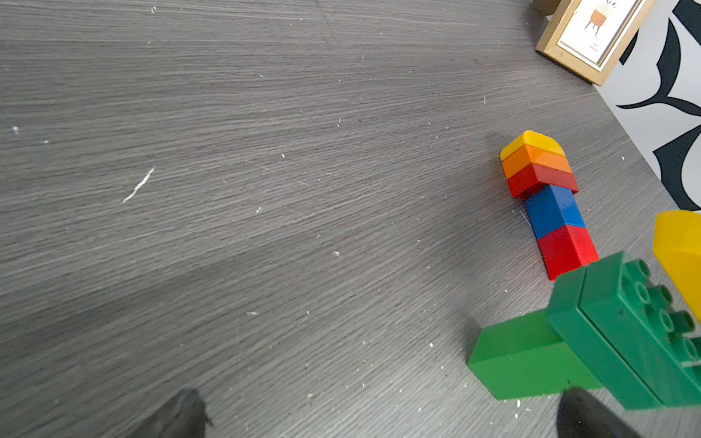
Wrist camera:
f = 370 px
Based on this photo, what's the distance between pixel (265, 176) and pixel (178, 162) in cm? Just the number.
4.9
Based on this photo, what's the distance between pixel (651, 48) and pixel (94, 243) in cm? Just the number.
79.9
Based on this photo, what's the distance between pixel (110, 245) and pixel (605, 144) in cm? Just the number.
60.4
